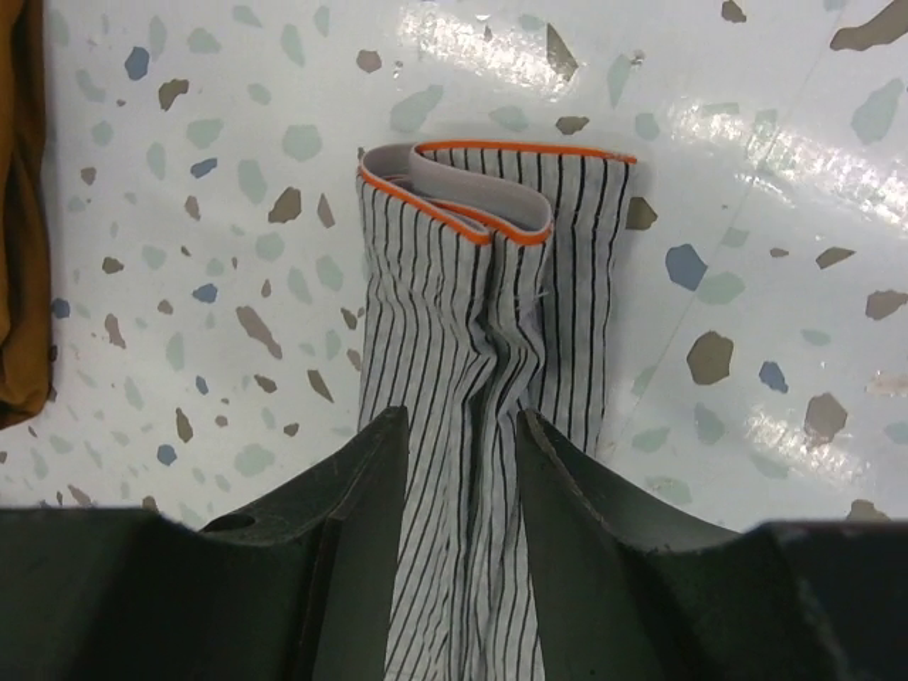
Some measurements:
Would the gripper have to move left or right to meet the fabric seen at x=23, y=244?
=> I'd say left.
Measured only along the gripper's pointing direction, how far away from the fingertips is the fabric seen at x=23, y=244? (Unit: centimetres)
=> The fabric seen at x=23, y=244: 14.1 cm.
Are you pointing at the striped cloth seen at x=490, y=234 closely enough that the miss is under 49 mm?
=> Yes
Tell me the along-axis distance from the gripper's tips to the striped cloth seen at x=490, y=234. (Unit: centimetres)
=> Around 4.1 cm forward.
